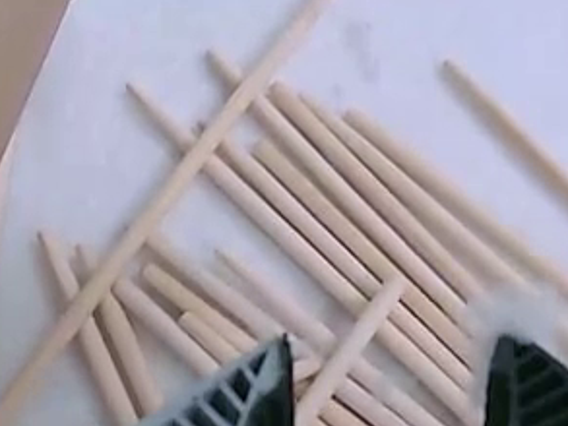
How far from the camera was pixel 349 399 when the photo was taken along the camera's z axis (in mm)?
197

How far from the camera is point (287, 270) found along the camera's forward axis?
0.683 ft

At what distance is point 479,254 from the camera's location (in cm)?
21.5

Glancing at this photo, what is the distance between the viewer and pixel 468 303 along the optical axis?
8.31 inches

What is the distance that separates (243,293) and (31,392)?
0.050 metres

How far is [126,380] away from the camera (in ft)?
0.639

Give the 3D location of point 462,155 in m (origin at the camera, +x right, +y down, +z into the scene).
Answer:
(0.046, -0.015, 0.224)

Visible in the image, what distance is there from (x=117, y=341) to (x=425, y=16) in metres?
0.118

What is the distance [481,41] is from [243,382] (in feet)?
0.470

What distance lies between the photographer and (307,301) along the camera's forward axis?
0.206 meters

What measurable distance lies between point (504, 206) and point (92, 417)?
110mm

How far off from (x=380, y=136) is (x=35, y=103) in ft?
0.285

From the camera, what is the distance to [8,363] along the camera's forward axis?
0.649 feet

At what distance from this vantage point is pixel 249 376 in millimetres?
126

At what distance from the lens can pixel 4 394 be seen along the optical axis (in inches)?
7.47

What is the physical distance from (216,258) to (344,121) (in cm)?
4.9

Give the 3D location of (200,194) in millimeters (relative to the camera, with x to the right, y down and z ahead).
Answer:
(-20, -4, 214)

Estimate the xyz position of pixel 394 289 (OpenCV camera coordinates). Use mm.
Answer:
(26, 18, 208)
